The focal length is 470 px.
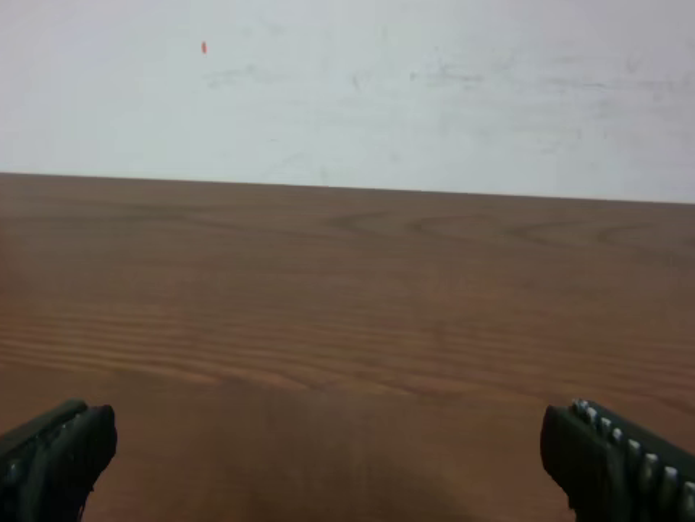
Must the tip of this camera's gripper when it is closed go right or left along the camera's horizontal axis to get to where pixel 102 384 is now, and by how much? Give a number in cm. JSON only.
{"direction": "left", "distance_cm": 16.9}

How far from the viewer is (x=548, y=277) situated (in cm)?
45.7

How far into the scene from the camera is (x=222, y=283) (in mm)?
434

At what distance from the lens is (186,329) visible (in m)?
0.38

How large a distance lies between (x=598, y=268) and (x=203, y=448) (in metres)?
0.40

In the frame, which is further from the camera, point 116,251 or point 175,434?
point 116,251

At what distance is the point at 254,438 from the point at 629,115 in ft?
1.82

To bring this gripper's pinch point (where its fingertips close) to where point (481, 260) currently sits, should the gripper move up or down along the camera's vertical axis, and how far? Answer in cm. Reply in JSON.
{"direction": "up", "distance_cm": 3.5}

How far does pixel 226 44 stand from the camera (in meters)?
0.55

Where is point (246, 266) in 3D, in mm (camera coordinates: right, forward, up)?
(-99, 459, -5)

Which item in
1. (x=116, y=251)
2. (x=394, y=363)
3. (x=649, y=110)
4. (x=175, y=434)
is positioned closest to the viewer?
(x=175, y=434)

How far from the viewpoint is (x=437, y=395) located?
1.074 ft

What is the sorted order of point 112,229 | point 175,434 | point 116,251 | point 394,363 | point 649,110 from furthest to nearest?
point 649,110
point 112,229
point 116,251
point 394,363
point 175,434

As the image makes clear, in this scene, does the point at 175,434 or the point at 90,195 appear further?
the point at 90,195

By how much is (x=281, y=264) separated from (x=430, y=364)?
0.18 m

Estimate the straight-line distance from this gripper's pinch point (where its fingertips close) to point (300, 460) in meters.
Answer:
0.20

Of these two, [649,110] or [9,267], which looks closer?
[9,267]

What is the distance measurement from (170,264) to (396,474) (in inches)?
11.78

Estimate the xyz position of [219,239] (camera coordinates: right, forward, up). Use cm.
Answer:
(-13.7, 49.9, 2.2)

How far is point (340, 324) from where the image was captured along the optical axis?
0.39m

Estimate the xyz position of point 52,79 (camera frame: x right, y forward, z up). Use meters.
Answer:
(-0.372, 0.576, 0.229)

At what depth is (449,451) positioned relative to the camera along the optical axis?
0.29m

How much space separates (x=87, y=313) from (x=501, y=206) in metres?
0.47

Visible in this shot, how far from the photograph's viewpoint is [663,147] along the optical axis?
582 mm

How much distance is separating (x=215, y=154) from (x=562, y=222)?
44.2 centimetres

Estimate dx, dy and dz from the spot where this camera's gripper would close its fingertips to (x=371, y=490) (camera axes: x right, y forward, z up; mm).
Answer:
(17, 171, -96)

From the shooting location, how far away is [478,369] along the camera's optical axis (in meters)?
0.35
